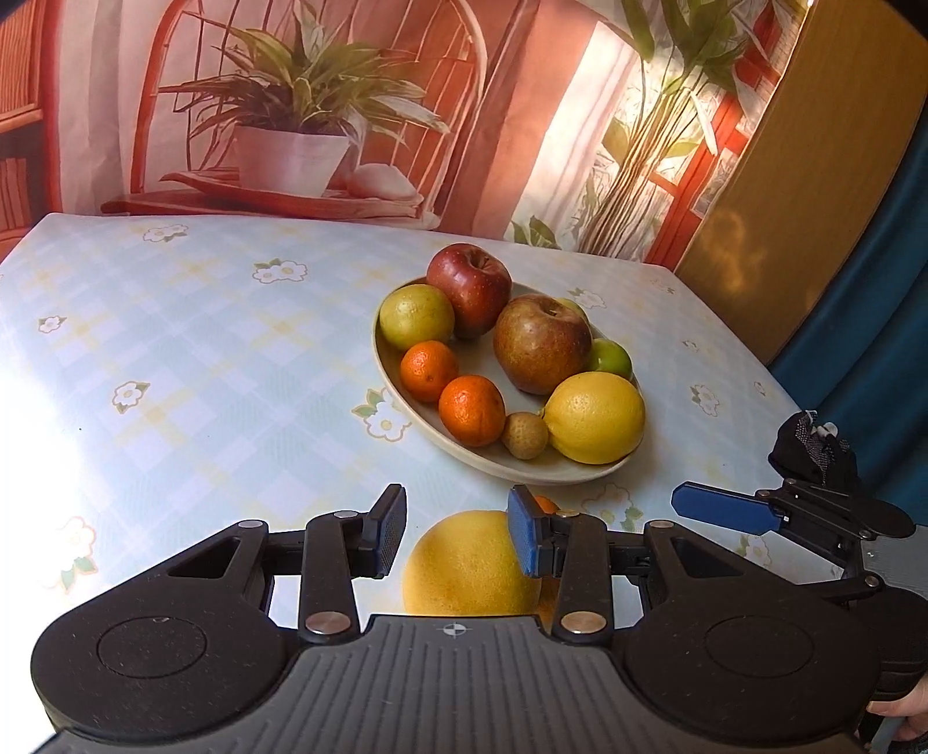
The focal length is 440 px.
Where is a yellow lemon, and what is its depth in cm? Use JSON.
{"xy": [594, 414], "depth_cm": 23.5}
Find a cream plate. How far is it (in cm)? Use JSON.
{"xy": [475, 354], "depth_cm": 30.8}
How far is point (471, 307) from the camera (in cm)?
28.3
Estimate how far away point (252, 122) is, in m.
0.39
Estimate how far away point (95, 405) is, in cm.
18.6
